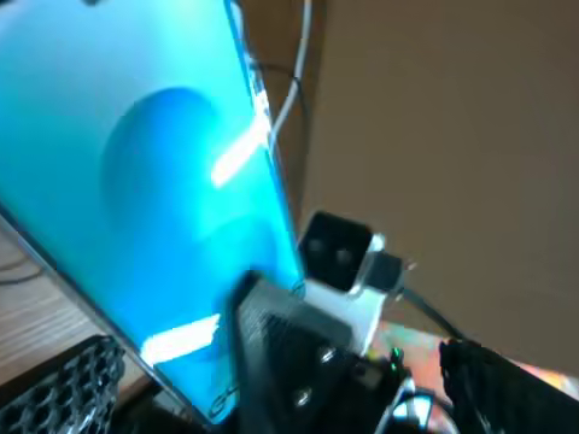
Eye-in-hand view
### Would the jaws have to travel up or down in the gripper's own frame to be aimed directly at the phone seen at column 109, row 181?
It's up in the gripper's frame.

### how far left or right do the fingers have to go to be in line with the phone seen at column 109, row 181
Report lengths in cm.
Should be 3.9 cm to the left.

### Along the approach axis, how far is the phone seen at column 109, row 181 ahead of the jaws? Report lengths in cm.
That'd be 0.9 cm.

